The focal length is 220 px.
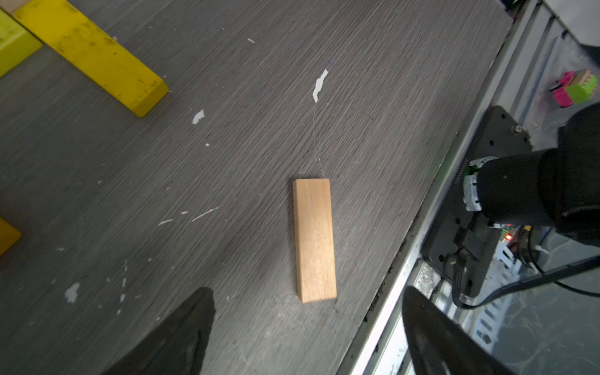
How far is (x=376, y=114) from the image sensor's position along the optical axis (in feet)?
0.727

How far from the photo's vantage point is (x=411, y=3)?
251 millimetres

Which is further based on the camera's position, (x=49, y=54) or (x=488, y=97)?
(x=488, y=97)

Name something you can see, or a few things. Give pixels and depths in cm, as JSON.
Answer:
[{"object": "loose tan block", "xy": [315, 239], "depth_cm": 17.9}]

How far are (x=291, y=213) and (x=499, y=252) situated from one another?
0.767ft

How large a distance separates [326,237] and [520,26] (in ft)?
1.339

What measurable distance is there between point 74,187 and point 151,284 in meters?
0.081

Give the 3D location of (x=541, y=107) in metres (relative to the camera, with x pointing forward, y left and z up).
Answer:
(0.288, -0.327, 0.102)

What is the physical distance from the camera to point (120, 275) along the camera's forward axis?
0.153 meters

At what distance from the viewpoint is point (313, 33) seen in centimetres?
21.1

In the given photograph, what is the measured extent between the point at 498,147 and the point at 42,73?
1.368 feet

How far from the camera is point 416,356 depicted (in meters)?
0.085

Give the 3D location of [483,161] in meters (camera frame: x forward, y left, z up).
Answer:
(0.220, -0.187, 0.025)

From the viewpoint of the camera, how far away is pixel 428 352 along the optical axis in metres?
0.081

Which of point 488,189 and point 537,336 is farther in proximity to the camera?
point 537,336

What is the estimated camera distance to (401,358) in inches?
7.92

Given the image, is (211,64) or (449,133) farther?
(449,133)

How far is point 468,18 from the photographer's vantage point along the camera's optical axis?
0.275 meters
